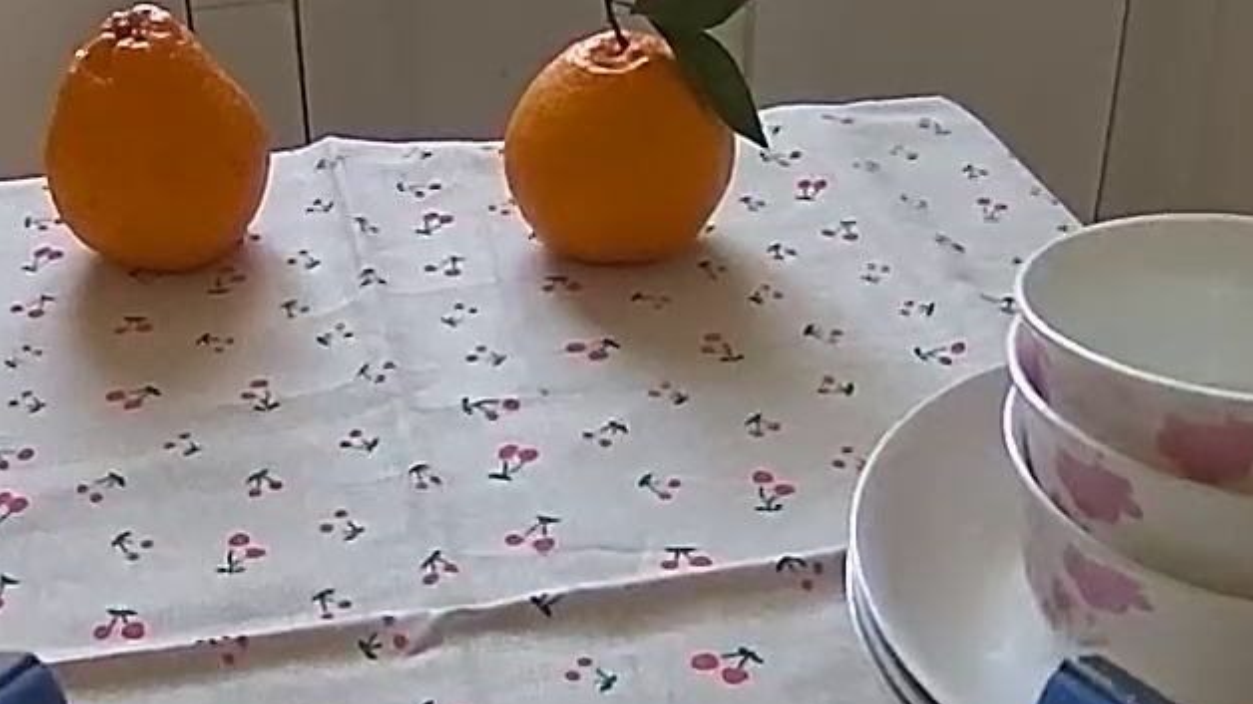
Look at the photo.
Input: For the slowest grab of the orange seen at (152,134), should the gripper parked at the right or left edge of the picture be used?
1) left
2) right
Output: 2
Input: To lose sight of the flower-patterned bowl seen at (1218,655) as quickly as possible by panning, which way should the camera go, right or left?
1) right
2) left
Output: 2
